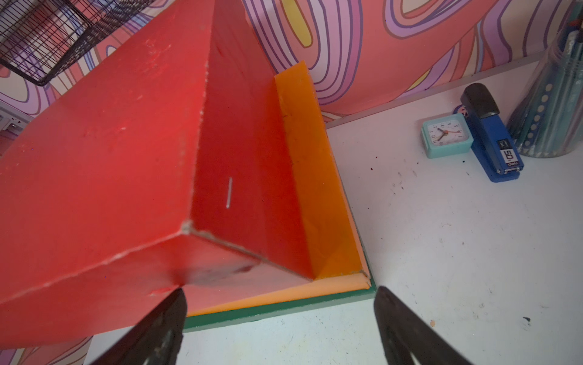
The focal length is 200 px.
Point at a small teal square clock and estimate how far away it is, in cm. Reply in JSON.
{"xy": [446, 134], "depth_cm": 36.5}
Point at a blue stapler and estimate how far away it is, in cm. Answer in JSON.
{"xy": [492, 147], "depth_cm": 31.5}
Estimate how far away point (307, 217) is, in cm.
17.4
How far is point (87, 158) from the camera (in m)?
0.118
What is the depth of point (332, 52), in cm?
40.4
